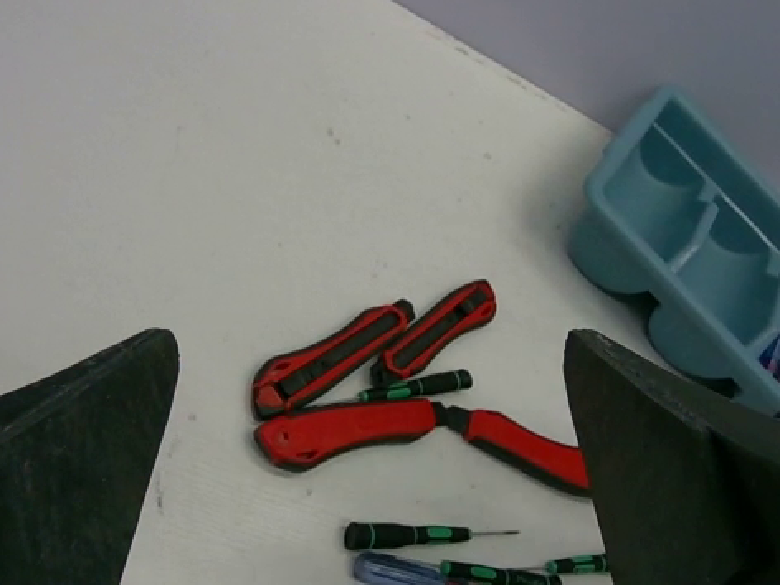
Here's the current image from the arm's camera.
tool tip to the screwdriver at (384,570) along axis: 3.2 centimetres.
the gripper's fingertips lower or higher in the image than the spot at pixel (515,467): Higher.
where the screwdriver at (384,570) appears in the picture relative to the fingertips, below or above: Below.
